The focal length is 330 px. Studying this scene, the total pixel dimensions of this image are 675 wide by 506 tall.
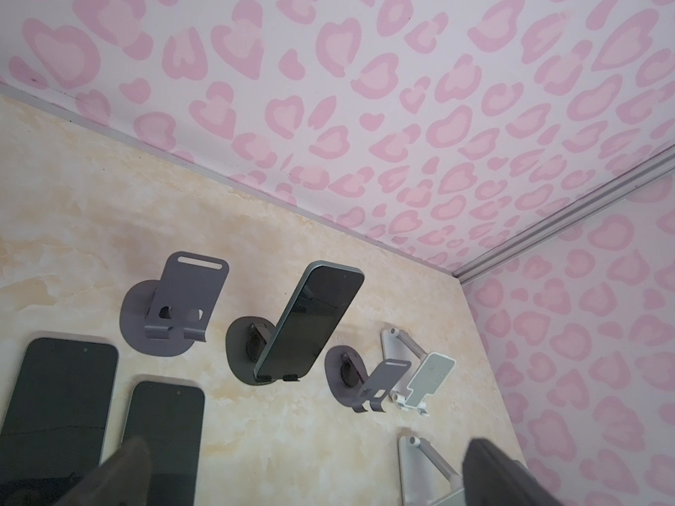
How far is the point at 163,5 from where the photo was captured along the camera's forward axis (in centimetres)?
35.6

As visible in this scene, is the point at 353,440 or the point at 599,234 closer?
the point at 353,440

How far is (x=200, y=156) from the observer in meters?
0.507

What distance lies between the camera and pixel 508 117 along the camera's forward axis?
570mm

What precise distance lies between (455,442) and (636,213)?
0.554 m

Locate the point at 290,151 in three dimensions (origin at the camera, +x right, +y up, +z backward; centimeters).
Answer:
(-7.8, 15.1, -53.6)

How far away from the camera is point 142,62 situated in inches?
15.41

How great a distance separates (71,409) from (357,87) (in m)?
0.474

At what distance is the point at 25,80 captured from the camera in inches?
14.82

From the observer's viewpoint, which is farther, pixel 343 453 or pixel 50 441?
pixel 343 453

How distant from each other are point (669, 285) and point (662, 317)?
55 mm

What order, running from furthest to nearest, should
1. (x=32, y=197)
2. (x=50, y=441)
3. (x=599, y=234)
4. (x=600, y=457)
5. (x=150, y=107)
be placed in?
1. (x=599, y=234)
2. (x=600, y=457)
3. (x=150, y=107)
4. (x=32, y=197)
5. (x=50, y=441)

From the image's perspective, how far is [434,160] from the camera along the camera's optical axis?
609 mm

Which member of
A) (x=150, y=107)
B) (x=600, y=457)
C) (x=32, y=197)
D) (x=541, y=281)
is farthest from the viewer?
(x=541, y=281)

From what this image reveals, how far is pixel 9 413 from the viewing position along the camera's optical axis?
8.98 inches

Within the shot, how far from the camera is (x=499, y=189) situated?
706 millimetres

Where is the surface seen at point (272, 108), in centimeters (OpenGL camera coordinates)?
(-9.5, 19.0, -47.4)

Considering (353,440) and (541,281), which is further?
(541,281)

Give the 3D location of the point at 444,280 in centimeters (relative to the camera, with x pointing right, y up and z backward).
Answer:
(25.7, -6.5, -85.2)

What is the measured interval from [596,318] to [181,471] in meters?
0.800

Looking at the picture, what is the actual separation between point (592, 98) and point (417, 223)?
0.327 metres

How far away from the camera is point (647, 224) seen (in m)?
0.705

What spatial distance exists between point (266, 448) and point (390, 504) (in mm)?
195
